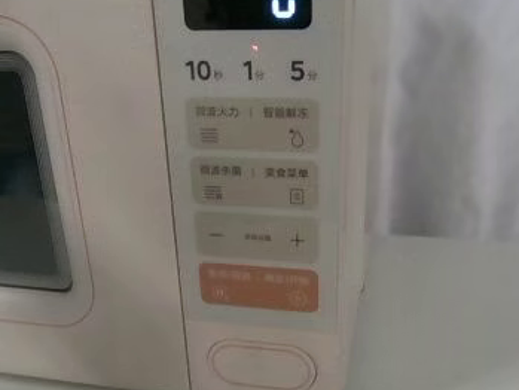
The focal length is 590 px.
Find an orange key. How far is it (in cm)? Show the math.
Location: (258, 289)
Edges: (200, 282), (318, 292)
Size in the image = sqrt((318 - 200)^2 + (292 - 282)^2) = 118 px
Real size ≈ 5.9 cm
Distance from the camera = focal length * real size / size in the image = 590 * 5.9 / 118 = 29.5 cm
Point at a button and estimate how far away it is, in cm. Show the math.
Location: (263, 365)
Edges: (207, 359), (316, 370)
Size in the image = sqrt((316 - 207)^2 + (370 - 359)^2) = 110 px
Real size ≈ 5.8 cm
Distance from the camera = focal length * real size / size in the image = 590 * 5.8 / 110 = 31.1 cm
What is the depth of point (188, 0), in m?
0.237
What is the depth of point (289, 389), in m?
0.309
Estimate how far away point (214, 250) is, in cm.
28.3
